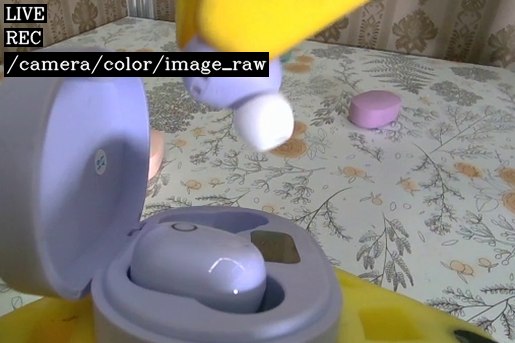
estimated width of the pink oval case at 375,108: 52 mm
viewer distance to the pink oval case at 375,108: 407 mm
